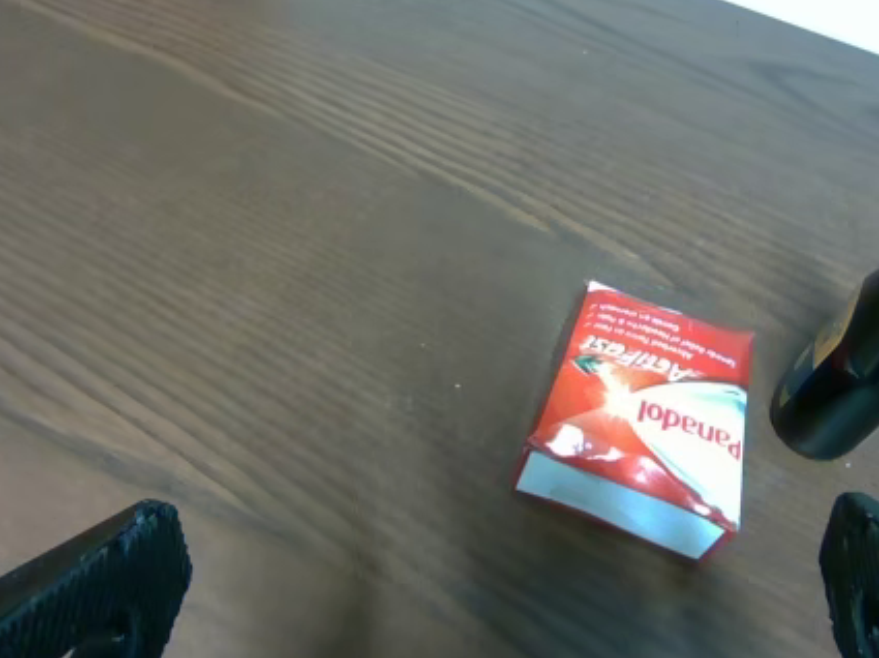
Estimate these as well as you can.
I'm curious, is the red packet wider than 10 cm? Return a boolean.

False

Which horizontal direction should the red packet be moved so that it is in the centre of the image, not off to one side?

Left

